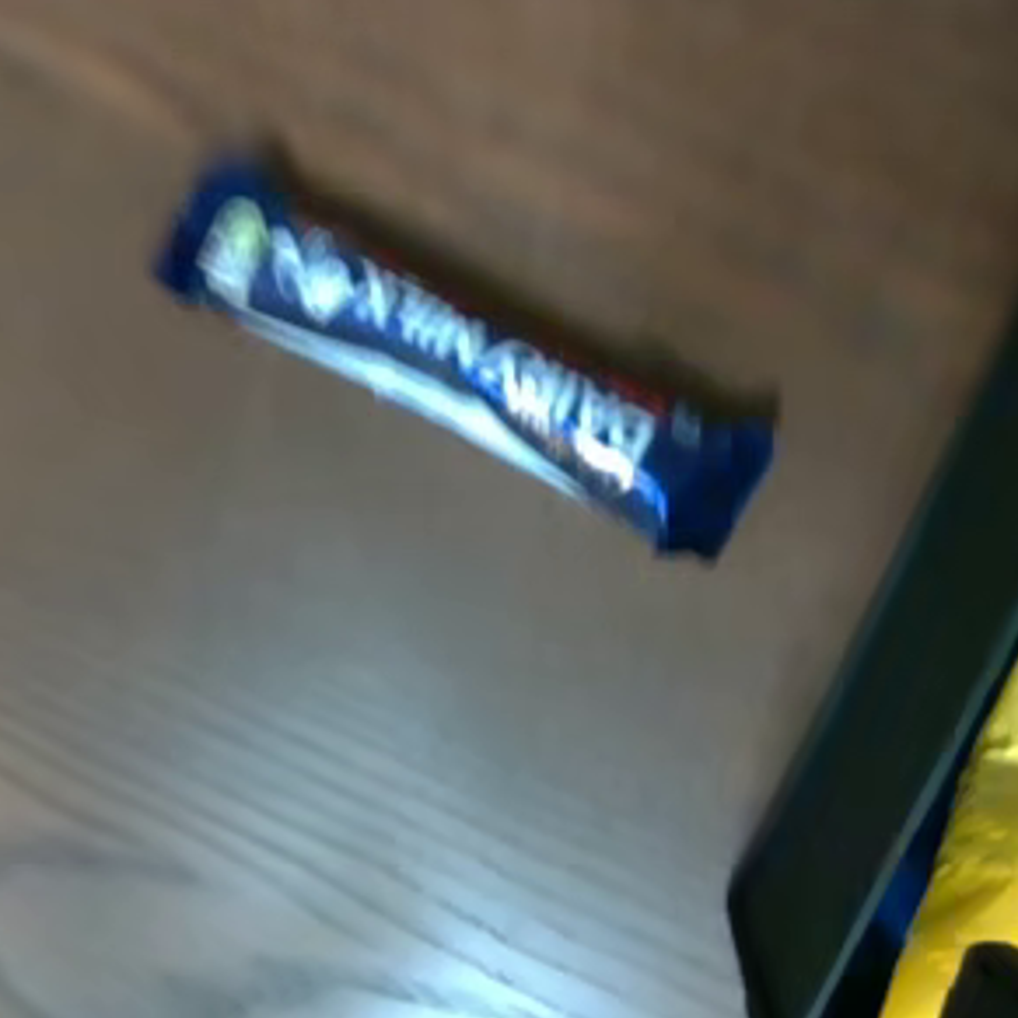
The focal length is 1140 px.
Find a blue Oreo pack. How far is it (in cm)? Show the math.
Position in the image: (624, 446)
Opposite edges: (184, 213), (744, 501)
Size in the image = √((744 - 184)² + (501 - 213)²) = 630 px
Real size ≈ 14.4 cm
Depth = focal length × real size / size in the image = 1140 × 14.4 / 630 = 26.1 cm
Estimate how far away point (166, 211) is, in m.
0.29
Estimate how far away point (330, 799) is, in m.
0.29
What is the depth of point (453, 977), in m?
0.29
